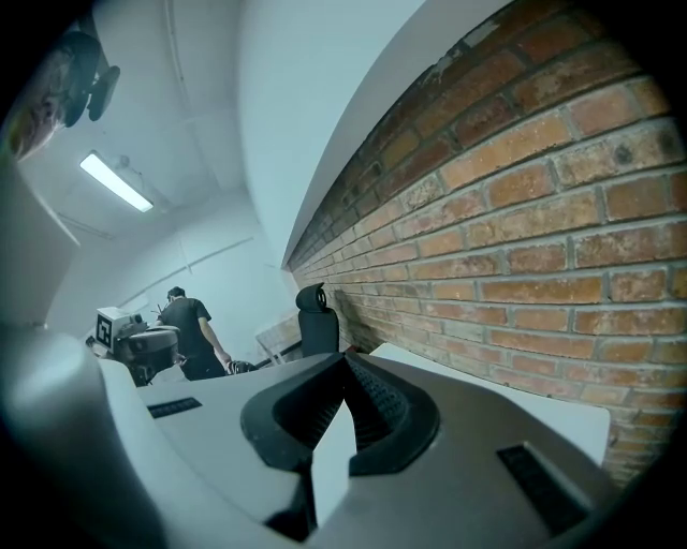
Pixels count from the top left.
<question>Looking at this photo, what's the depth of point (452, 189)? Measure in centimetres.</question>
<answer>About 25.1 centimetres</answer>
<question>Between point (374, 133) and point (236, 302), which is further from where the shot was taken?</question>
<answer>Point (236, 302)</answer>
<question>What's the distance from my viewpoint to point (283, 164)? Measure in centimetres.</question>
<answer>About 51.7 centimetres</answer>
